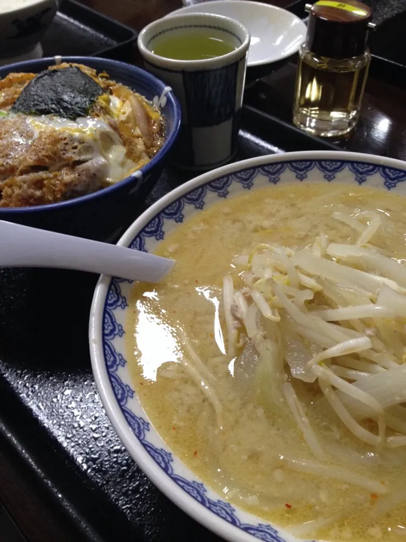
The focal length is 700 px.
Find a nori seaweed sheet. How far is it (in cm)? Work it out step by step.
Position in the image: (58, 94)
Edge pixels: (16, 100), (101, 88)
Span in pixels = sqrt((101 - 16)**2 + (100 - 88)**2) = 86 px
Physical span ~ 5.1 cm
Distance = focal length * physical span / span in pixels = 700 * 5.1 / 86 = 41.5 cm
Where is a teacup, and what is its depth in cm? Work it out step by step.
Position in the image: (202, 86)
Edge pixels: (191, 14), (213, 166)
Span in pixels = sqrt((213 - 191)**2 + (166 - 14)**2) = 154 px
Physical span ~ 10.1 cm
Distance = focal length * physical span / span in pixels = 700 * 10.1 / 154 = 45.9 cm
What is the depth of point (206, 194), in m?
0.397
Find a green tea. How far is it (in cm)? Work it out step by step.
Position in the image: (191, 47)
Edge pixels: (150, 49), (235, 47)
Span in pixels = sqrt((235 - 150)**2 + (49 - 47)**2) = 85 px
Physical span ~ 5.9 cm
Distance = focal length * physical span / span in pixels = 700 * 5.9 / 85 = 48.6 cm
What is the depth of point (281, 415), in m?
0.321
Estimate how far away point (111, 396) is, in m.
0.314
